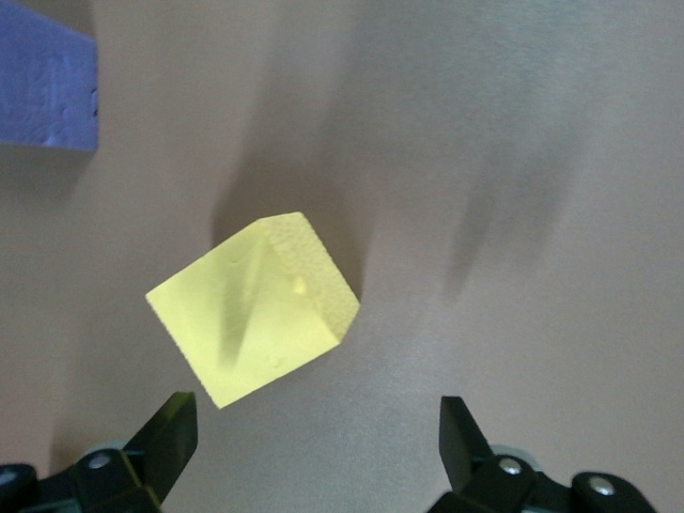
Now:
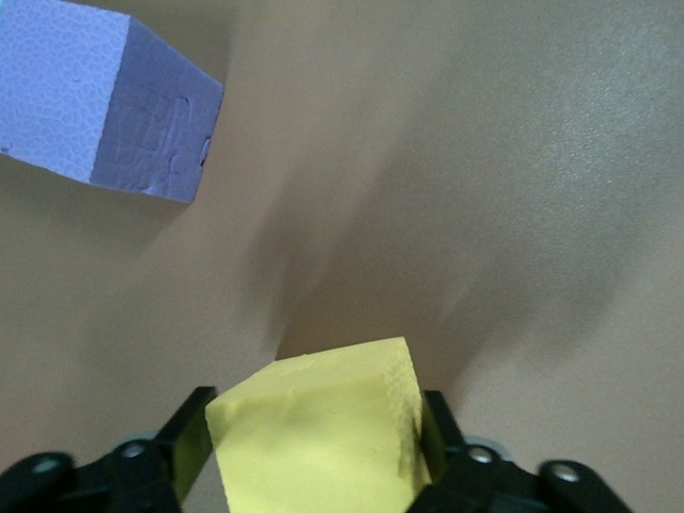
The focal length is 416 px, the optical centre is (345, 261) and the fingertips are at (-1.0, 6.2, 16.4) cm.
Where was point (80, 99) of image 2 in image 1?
out of view
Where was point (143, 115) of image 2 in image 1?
[21, 75]
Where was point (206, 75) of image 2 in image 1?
[72, 31]
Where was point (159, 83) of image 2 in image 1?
[27, 44]
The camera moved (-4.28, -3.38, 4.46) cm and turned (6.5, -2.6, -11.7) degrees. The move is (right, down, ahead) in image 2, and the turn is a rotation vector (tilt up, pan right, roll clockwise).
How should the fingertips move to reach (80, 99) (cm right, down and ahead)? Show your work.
Match in image 1: out of view, so can't triangulate
Depth by eye ≈ 14.5 cm
Right of the camera ≈ -9.4 cm
Down from the camera ≈ -5.7 cm
From the fingertips = (right, down, depth) - fingertips = (-9.4, -5.7, 14.5) - (-1.0, 6.2, 16.4) = (-8.4, -11.9, -1.9) cm
If I closed now, would that point be between the fingertips? no
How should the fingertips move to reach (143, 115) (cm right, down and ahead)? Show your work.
Match in image 1: (21, 75)
Lens distortion: small
With the camera's turn undone = (21, 75) rotated by (-6.5, 2.6, 11.7) degrees = (101, 79)
Parallax in x = 101 - 143 = -42 px
Pixels from centre = 101 - 345 = -244 px
Depth = (focal length × move right - pixels from centre × move ahead) / parallax = (416 × (-4.28) - (-244) × 4.46) / (-42) = (-1780.48 - (-1088.24)) / (-42) = -692.24 / (-42) = 16.5 cm
Right of the camera = (x - centre x) × depth / focal length = (143 - 345) × 16.5 / 416 = -8.0 cm
Down from the camera = (y - centre y) × depth / focal length = (115 - 261) × 16.5 / 416 = -5.8 cm
From the fingertips = (right, down, depth) - fingertips = (-8.0, -5.8, 16.5) - (-1.0, 6.2, 16.4) = (-7.0, -12.0, 0.1) cm
If I closed now, would that point be between the fingertips? no
